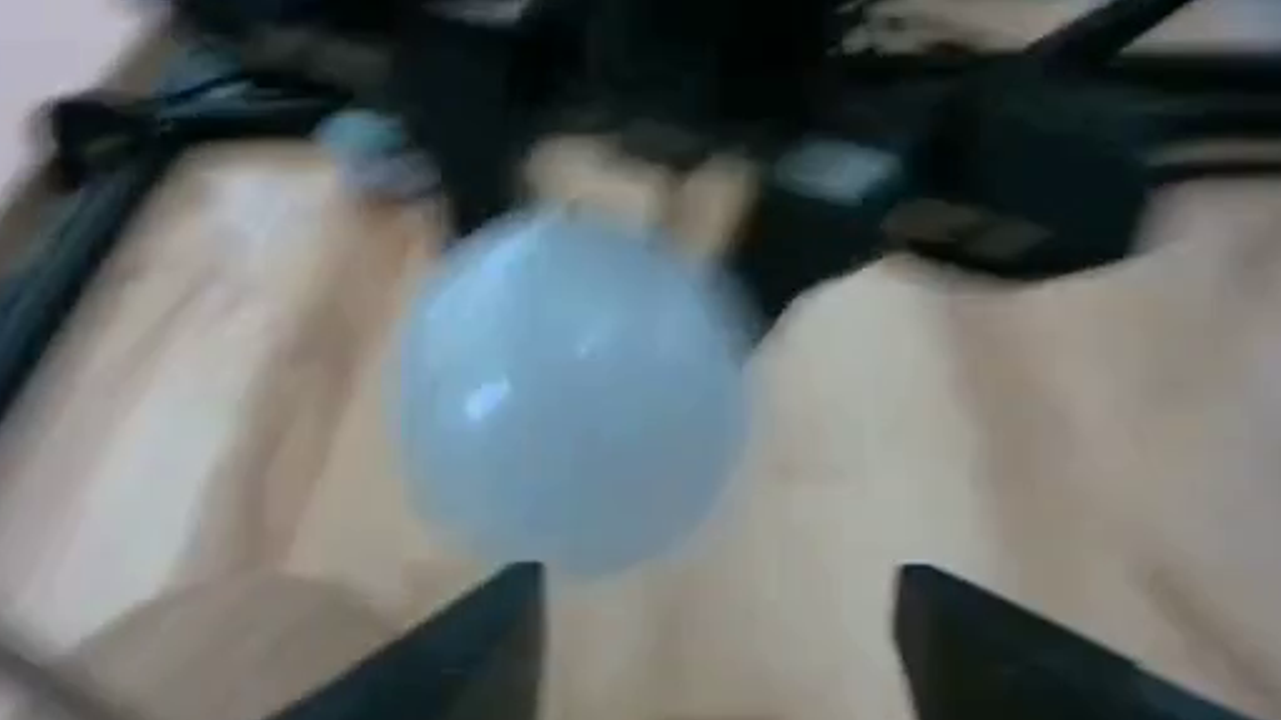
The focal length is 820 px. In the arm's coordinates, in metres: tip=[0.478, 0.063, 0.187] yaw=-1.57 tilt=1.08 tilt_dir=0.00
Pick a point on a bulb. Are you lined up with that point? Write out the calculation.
Bulb: pixel (572, 334)
Where the gripper would land, going straight down: below the image
Gap right in the image ≈ -0.023 m
Gap up in the image ≈ 0.045 m
Image right, in the arm's axes = (cos(yaw), sin(yaw)) = (cos(-1.57), sin(-1.57)) = (0.001, -1.000)
Image up, in the arm's axes = (-sin(yaw), cos(yaw)) = (1.000, 0.001)
Move = gap right * image right + gap up * image up = -0.023 * (0.001, -1.000) + 0.045 * (1.000, 0.001) = (0.045, 0.023) m
New position = tip + move = (0.478, 0.063) + (0.045, 0.023) = (0.523, 0.086) m
Distance to move = sqrt(0.045^2 + 0.023^2) = 0.051 m
Lined up (within 0.02 m)? 0.051 >= 0.02, so no
